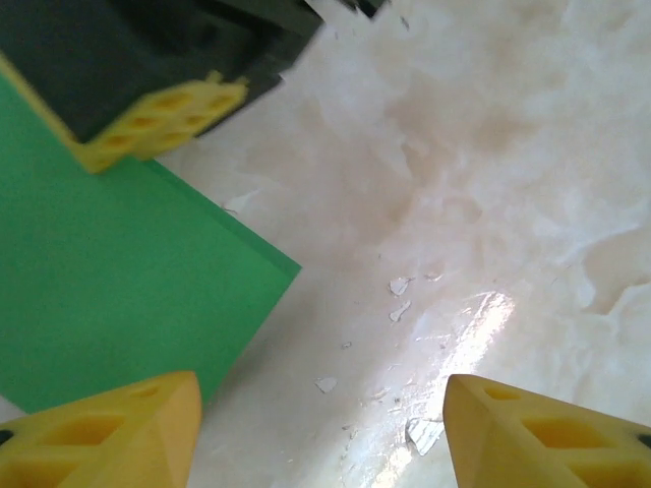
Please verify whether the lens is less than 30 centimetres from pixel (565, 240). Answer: yes
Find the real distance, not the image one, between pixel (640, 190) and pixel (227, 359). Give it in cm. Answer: 19.7 centimetres
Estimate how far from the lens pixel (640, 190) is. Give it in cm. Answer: 18.4 centimetres
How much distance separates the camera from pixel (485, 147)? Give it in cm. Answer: 17.8 centimetres
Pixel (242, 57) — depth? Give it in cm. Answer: 9.8 centimetres
